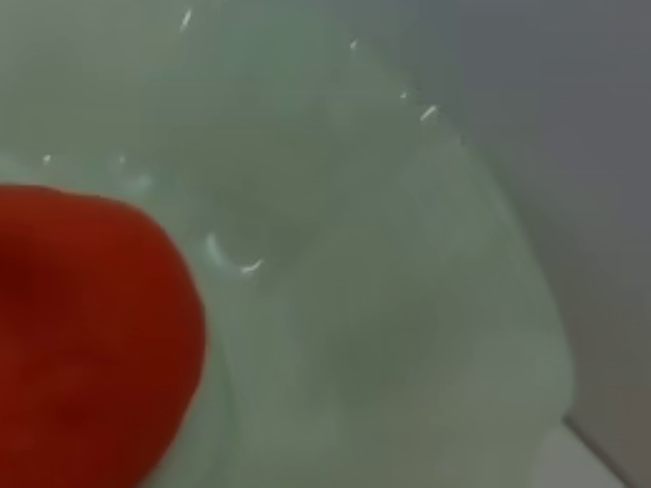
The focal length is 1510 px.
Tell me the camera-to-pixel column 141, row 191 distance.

Its depth is about 39.8 centimeters.

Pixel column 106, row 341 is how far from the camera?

Approximately 30.3 centimeters.

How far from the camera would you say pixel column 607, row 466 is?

That's 40.8 centimeters.

